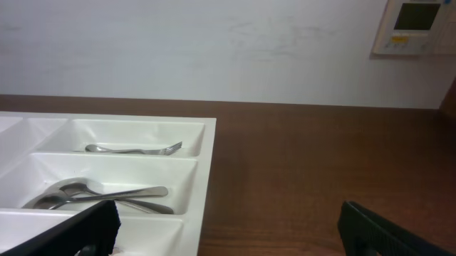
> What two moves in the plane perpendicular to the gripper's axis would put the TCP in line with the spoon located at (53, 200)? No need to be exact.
It's 23 centimeters to the left and 14 centimeters down.
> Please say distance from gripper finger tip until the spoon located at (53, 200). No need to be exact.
About 31 centimeters straight-line.
